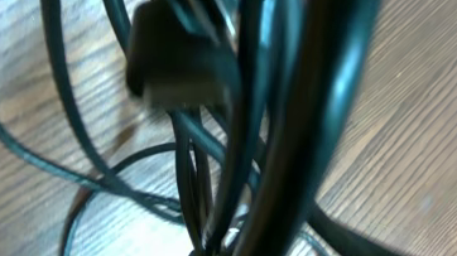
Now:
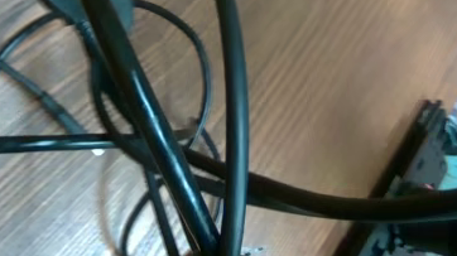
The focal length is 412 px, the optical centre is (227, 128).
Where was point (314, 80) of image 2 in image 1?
out of view
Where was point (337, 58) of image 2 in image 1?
out of view
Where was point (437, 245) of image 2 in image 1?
out of view
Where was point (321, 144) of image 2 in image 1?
out of view
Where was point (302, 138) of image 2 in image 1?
out of view
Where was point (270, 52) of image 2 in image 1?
[443, 64]
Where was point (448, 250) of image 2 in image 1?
out of view
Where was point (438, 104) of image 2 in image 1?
out of view
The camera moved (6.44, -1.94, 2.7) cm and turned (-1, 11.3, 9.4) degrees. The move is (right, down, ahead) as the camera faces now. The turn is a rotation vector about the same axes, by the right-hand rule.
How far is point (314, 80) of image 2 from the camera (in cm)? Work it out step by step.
Match in image 1: out of view, so can't triangulate
Estimated depth ≈ 38.0 cm
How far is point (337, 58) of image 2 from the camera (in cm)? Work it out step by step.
Match in image 1: out of view, so can't triangulate
Estimated depth ≈ 39.9 cm
